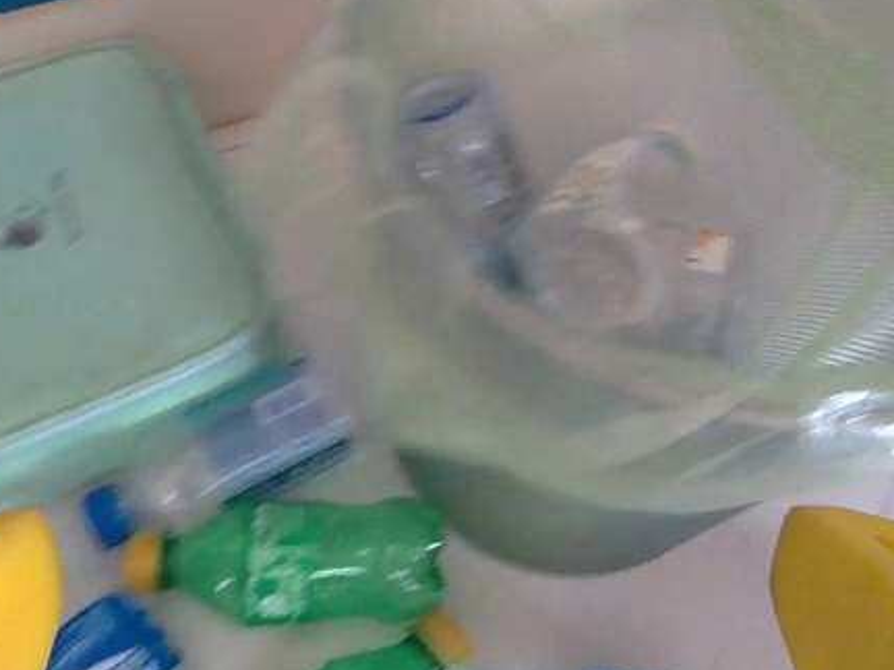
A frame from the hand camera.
Input: Which direction would be a mistaken instruction for sliding from the blue label @ (112,654) over to the green bottle @ (272,561) in this image, right or left?
Output: left
Input: If this photo were flipped top to bottom, would the green bottle @ (272,561) appear to the left or right of the blue cap @ (106,518)?
Output: right
Input: For a person standing where the camera is and facing the same way, which hand, right or left, is farther from the blue label @ (112,654)?
Output: right
